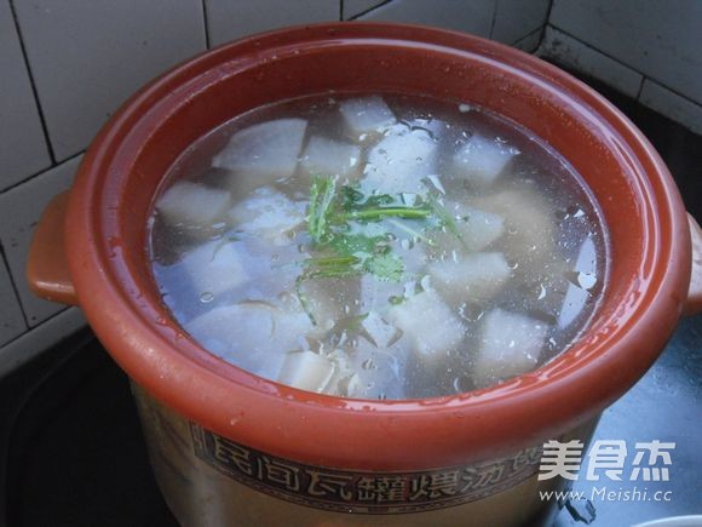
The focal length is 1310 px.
A grasp on the green herb garnish @ x=363, y=232 requires a jaw opening of about 4 cm.
Measured along its longest side, the soup broth @ x=378, y=247 is about 20 cm.
The z-distance from the camera to the pot handle @ x=51, y=256 is 54 cm.
The distance between the lens and the green herb garnish @ x=363, y=232 is 58 cm.
The soup broth @ x=378, y=247 sits 58 cm from the camera.
Straight-line distance, the soup broth @ x=378, y=247 to the green herb garnish @ x=363, y=232: 1 cm.
